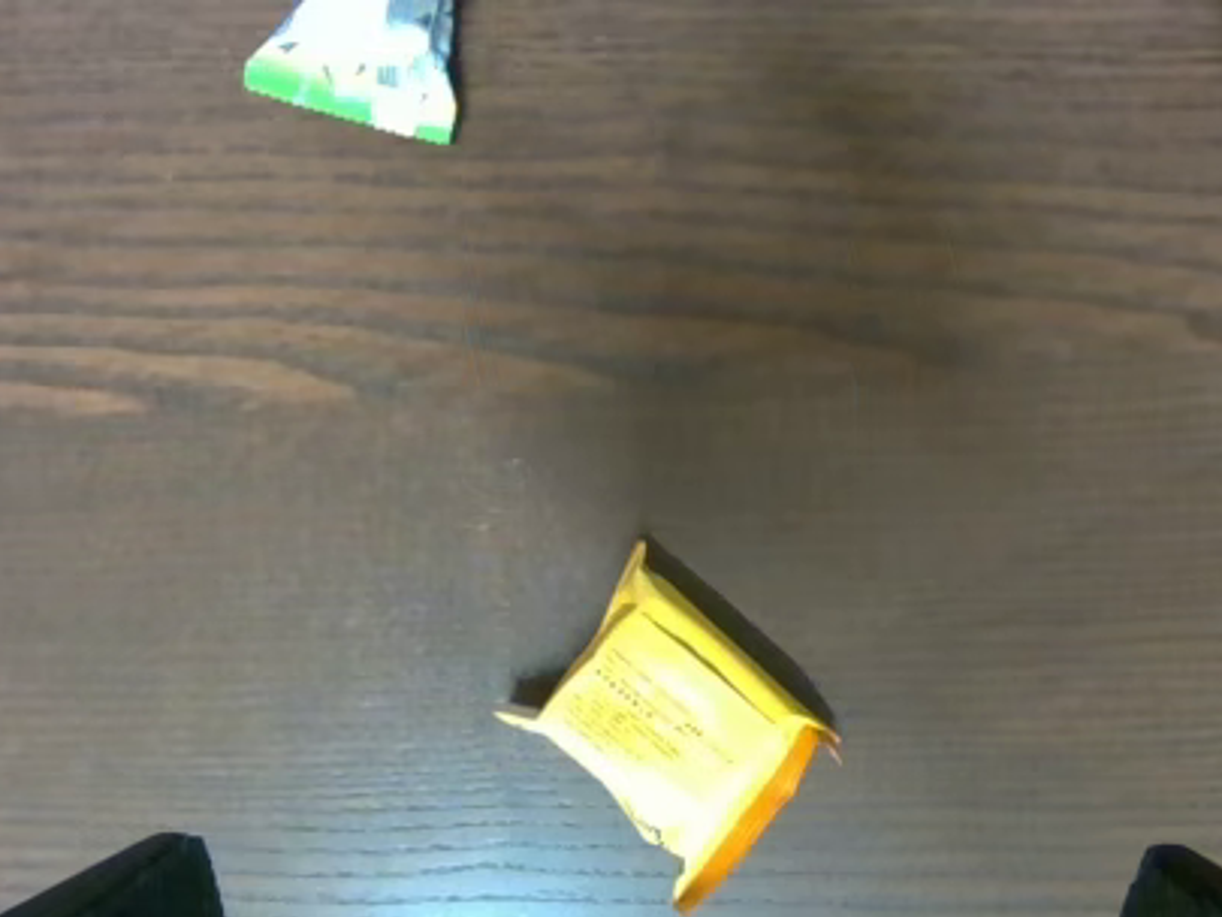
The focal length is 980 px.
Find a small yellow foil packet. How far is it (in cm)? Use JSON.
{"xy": [671, 719], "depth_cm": 24.4}
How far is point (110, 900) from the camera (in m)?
0.078
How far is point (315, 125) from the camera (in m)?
0.289
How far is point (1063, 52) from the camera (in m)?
0.291
